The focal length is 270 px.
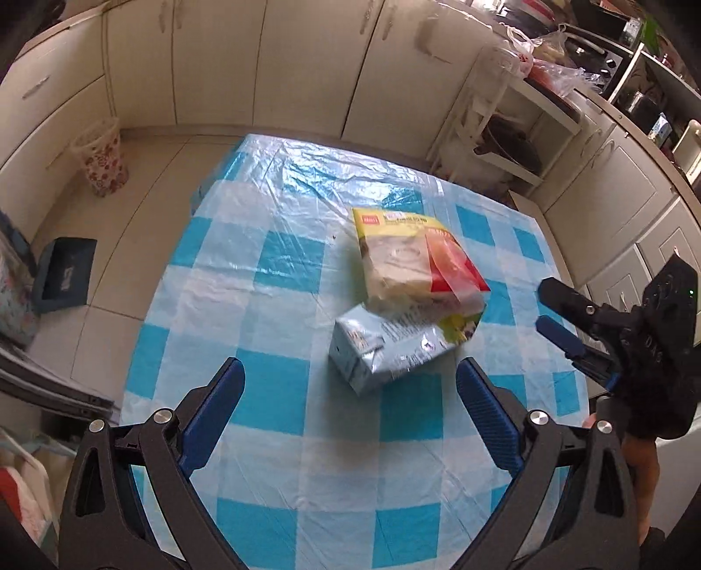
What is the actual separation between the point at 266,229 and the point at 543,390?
0.336 metres

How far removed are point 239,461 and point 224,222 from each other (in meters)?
0.201

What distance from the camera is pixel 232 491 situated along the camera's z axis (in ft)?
0.415

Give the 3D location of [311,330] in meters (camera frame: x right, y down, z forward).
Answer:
(-0.028, 0.035, 0.202)

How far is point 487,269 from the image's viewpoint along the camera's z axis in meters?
0.289

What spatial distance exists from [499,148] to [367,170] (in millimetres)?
700

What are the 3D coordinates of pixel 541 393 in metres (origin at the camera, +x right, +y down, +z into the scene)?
(0.209, 0.117, 0.221)

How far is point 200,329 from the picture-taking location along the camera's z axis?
178 mm

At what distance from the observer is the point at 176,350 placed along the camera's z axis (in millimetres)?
164

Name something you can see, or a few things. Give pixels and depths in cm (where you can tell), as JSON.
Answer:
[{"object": "blue-checked table", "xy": [263, 307], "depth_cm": 20.1}, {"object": "pan", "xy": [508, 140], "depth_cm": 74.2}, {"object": "dark blue dustpan", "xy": [66, 274]}, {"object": "pale blue carton", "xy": [385, 351], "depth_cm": 16.0}, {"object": "floral waste basket", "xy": [103, 160]}]

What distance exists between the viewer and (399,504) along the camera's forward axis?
0.147 meters

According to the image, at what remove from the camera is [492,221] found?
34.2 centimetres

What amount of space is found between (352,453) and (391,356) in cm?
7.8

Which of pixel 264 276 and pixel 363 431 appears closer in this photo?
pixel 363 431

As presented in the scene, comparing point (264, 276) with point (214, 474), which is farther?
point (264, 276)

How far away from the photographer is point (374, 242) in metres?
0.217

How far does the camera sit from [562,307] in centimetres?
12.4

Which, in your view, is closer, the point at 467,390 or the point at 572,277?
the point at 467,390
